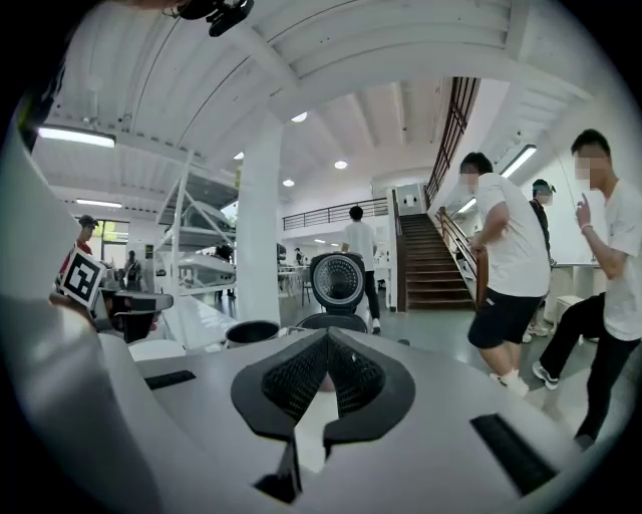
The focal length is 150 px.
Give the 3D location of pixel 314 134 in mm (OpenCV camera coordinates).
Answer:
(-491, -4245, 4412)

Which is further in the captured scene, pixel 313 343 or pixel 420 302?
pixel 420 302

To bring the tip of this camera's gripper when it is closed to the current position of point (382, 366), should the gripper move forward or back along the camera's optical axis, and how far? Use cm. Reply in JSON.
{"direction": "back", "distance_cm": 4.7}

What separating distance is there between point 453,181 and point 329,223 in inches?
189.09

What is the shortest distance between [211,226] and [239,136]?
4.187 feet

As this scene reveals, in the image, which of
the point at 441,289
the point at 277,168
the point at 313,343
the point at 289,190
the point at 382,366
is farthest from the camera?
the point at 289,190

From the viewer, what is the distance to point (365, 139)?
4.69 m

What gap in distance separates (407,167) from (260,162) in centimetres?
603.3

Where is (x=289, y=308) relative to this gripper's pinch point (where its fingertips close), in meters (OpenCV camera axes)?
(-0.798, 1.029, 2.854)

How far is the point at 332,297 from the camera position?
2.287 ft

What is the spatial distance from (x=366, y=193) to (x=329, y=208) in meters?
1.70

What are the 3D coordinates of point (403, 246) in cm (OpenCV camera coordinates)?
(122.2, -15.7, 231.3)

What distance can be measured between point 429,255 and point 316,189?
214.80 inches

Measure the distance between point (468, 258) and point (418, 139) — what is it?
4.86 meters

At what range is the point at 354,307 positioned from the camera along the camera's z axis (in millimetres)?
663

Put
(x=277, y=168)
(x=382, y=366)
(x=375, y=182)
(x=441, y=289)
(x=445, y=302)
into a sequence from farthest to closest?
(x=375, y=182) → (x=441, y=289) → (x=445, y=302) → (x=277, y=168) → (x=382, y=366)

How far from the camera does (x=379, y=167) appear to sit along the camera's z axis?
543.4 centimetres

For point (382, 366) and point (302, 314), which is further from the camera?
point (302, 314)

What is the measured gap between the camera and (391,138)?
4.49 meters

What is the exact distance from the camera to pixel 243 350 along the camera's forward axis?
0.221 ft

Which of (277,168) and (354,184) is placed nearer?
(277,168)

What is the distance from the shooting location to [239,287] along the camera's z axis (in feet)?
3.41

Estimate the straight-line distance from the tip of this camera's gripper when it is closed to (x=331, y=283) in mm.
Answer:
593

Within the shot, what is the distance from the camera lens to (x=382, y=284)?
3.70 meters

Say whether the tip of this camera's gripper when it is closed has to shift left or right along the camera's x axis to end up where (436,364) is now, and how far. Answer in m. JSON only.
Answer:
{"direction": "right", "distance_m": 0.058}

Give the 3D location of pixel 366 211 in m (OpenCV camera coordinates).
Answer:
(1.569, -1.846, 5.999)

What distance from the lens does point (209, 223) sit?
0.92 meters
